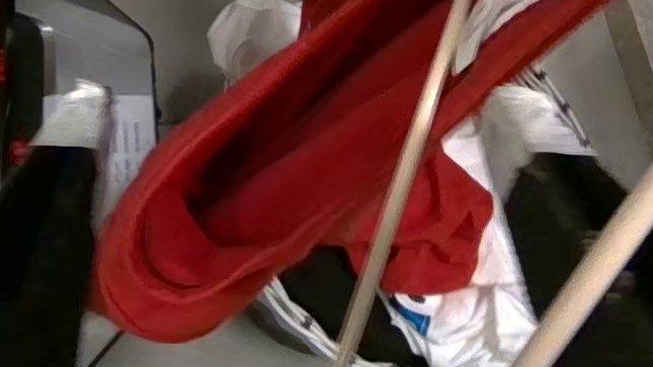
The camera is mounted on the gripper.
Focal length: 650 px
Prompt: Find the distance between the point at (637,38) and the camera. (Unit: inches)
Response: Around 33 in.

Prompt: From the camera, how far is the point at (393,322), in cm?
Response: The point at (393,322) sits about 52 cm away.

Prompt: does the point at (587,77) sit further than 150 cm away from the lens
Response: No

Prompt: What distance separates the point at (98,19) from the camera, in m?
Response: 0.59 m from the camera.

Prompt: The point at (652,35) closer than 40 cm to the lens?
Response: No

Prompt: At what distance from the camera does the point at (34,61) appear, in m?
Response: Close to 0.56 m.

